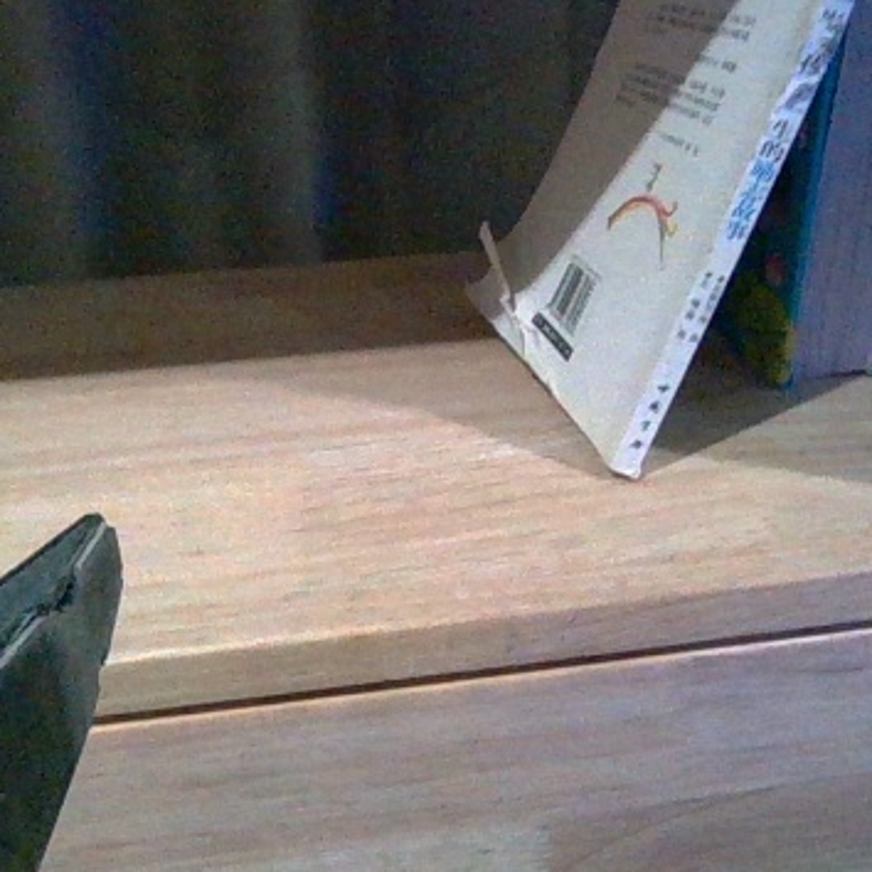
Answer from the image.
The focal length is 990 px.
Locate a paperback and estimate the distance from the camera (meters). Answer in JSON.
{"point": [720, 119], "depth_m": 0.280}
